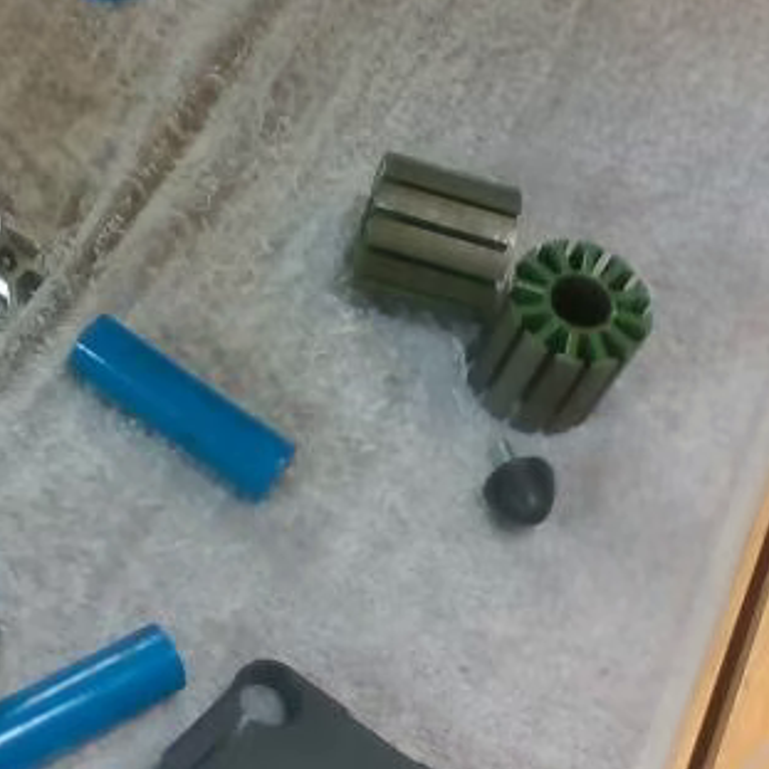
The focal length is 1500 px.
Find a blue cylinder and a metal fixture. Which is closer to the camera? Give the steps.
Blue cylinder: at (70, 708), depth ≈ 35.2 cm
Metal fixture: at (547, 357), depth ≈ 40.0 cm
Compare the depths: 35.2 < 40.0
Answer: blue cylinder
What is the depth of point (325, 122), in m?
0.469
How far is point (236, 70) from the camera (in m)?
0.473
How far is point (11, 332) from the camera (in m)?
0.411
